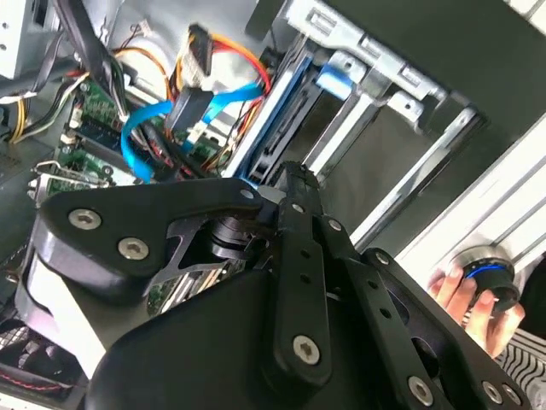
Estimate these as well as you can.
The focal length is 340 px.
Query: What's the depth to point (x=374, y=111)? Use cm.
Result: That's 31.4 centimeters.
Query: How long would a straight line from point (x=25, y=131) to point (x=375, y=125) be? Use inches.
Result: Roughly 12.9 inches in a straight line.
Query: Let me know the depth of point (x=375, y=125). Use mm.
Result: 295 millimeters or so.
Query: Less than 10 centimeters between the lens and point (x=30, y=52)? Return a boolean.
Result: false
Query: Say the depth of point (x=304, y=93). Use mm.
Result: It's roughly 169 millimeters from the lens.
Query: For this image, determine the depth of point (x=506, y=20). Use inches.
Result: About 5.1 inches.
